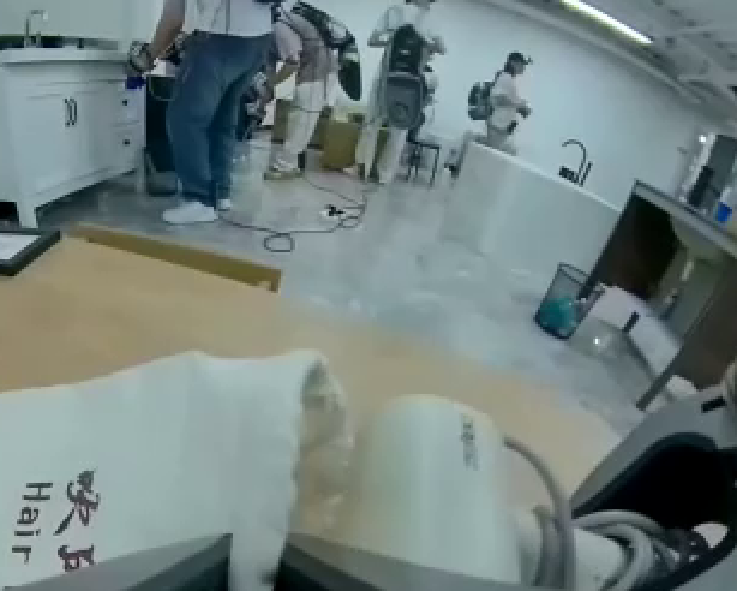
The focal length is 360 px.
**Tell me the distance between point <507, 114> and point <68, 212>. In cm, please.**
~417.5 centimeters.

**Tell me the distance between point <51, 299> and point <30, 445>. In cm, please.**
~20.5 centimeters.

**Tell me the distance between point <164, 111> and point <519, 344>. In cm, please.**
~211.0 centimeters.

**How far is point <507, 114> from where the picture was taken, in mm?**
~3939 millimeters.

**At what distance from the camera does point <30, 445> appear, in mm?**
~129 millimeters.

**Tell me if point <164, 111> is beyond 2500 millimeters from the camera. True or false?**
False.

